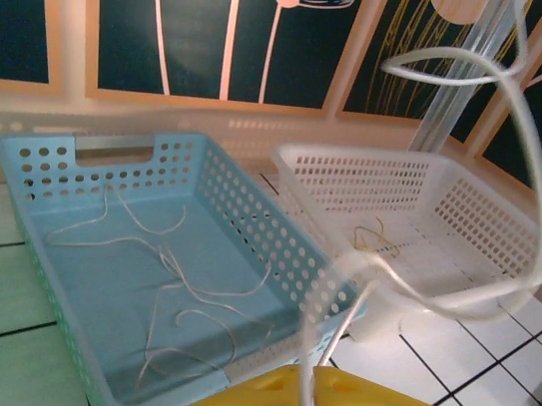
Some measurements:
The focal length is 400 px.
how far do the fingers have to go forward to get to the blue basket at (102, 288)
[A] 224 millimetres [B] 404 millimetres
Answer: A
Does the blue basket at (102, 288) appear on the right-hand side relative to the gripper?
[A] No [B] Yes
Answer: A
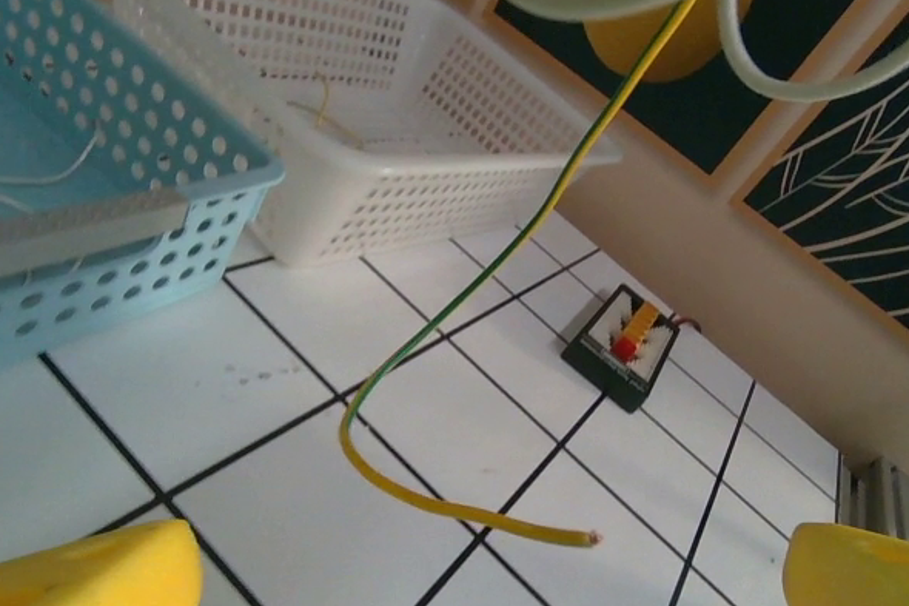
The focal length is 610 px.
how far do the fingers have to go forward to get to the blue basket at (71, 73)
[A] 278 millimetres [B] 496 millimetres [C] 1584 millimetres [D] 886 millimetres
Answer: A
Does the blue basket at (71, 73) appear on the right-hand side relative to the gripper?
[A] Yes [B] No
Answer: B
